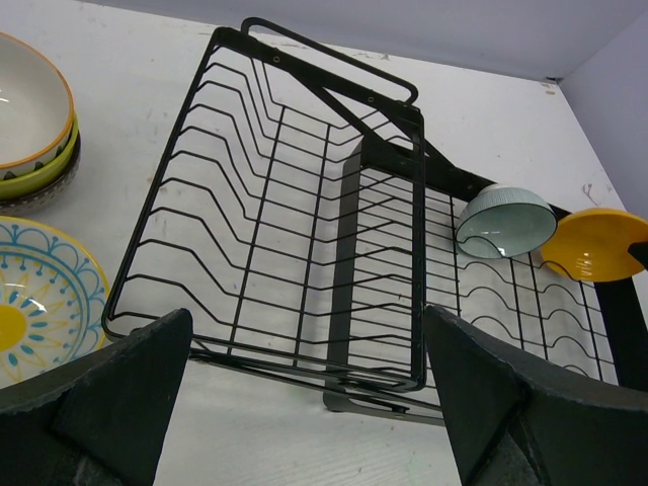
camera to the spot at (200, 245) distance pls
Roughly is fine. 38cm.
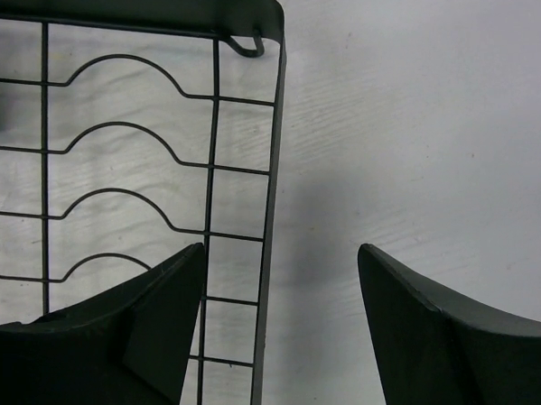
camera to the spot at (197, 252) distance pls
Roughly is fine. 14cm.
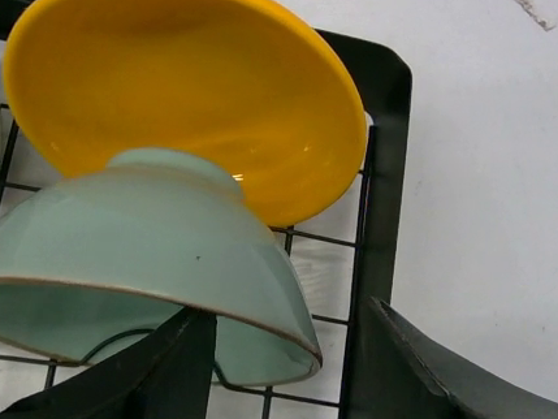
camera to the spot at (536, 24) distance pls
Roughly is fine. 30cm.
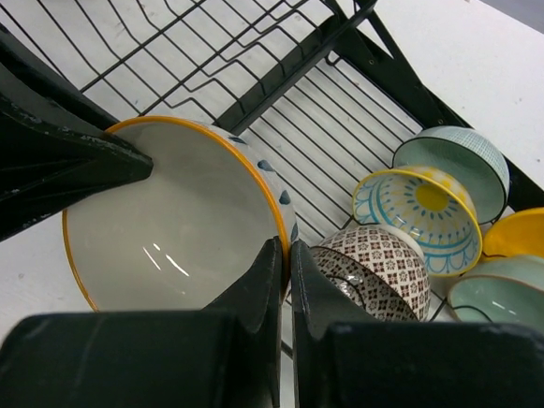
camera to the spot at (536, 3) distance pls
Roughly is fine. 49cm.
